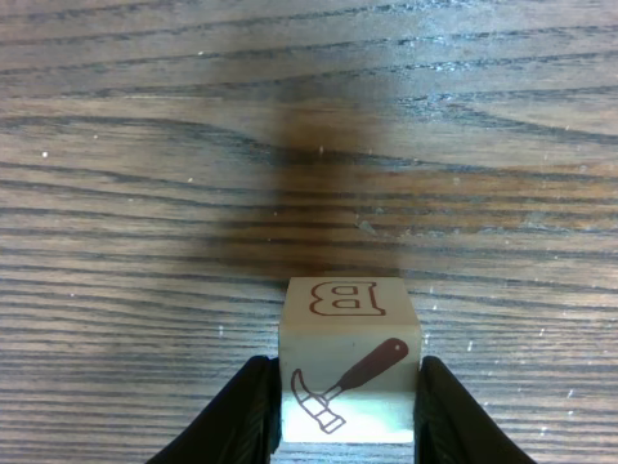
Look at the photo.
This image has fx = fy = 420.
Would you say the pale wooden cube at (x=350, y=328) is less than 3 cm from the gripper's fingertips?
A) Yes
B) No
A
